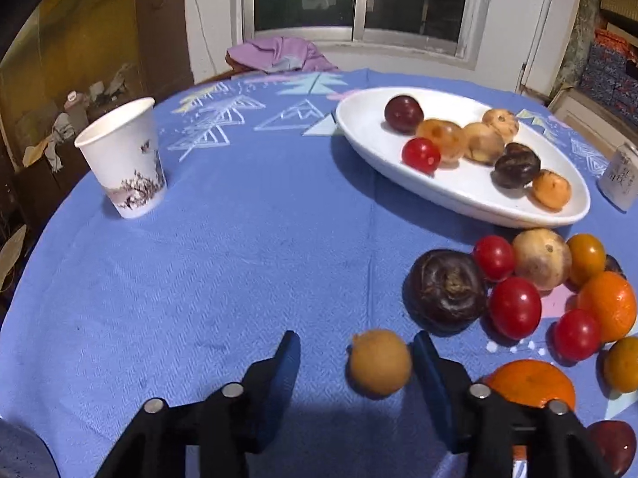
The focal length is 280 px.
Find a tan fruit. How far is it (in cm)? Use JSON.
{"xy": [380, 363], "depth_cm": 10.2}
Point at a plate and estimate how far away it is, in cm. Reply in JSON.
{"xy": [373, 136], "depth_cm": 24.3}
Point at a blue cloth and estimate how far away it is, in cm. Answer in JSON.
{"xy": [225, 266], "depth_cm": 15.1}
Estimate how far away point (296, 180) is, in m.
0.205
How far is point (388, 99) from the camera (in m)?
0.278
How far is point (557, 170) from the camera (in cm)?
23.3
